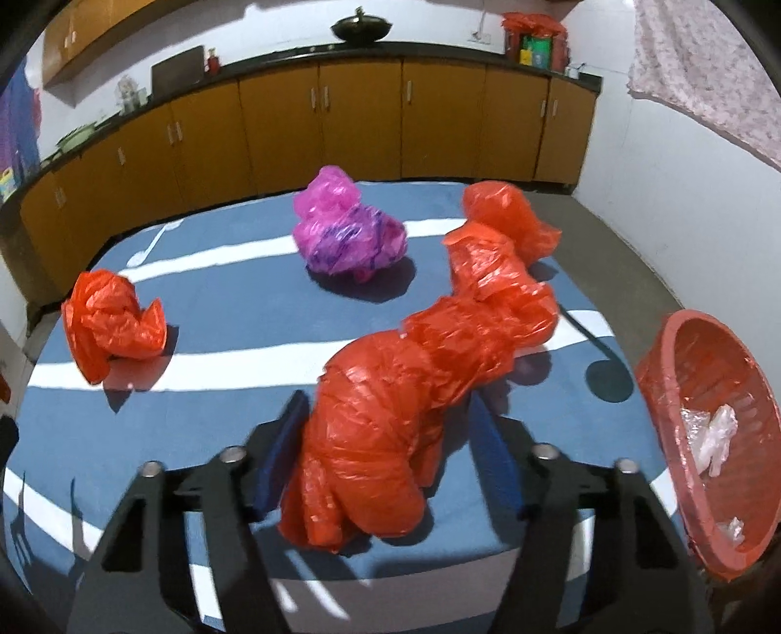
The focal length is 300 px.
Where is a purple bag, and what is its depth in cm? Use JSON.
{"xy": [348, 233], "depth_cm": 17.9}
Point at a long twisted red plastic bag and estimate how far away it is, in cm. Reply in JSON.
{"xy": [419, 389], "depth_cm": 9.5}
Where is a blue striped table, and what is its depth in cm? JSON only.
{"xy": [234, 311], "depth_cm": 19.4}
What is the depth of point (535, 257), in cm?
19.5
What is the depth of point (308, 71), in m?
0.954
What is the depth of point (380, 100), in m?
1.114
